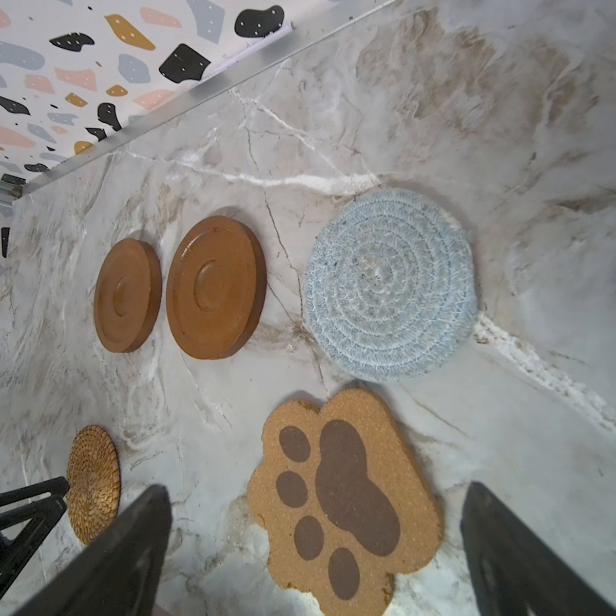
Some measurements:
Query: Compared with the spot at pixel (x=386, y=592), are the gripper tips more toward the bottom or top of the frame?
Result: The gripper tips are closer to the top edge than the spot at pixel (x=386, y=592).
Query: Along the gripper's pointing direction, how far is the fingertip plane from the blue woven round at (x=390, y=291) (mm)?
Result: The blue woven round at (x=390, y=291) is 116 millimeters ahead.
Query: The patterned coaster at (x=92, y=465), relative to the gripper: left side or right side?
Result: Left, judging by the image.
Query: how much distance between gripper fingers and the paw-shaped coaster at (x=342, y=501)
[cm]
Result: The gap is 11.6 centimeters.
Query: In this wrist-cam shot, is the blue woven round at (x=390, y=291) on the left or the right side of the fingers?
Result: Right for the blue woven round at (x=390, y=291).
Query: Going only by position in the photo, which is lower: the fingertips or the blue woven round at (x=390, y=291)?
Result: The fingertips are lower in the photo.
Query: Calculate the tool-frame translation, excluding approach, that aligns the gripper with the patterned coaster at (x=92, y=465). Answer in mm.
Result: To line the gripper up with the patterned coaster at (x=92, y=465) in its own frame, it should move 229 millimeters left and 205 millimeters down.
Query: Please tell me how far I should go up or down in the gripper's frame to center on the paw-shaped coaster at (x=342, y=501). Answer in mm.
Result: In the tool frame, the vertical correction needed to align with the paw-shaped coaster at (x=342, y=501) is 94 millimeters down.
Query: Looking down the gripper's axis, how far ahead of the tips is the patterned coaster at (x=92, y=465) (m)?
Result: Something like 0.183 meters.
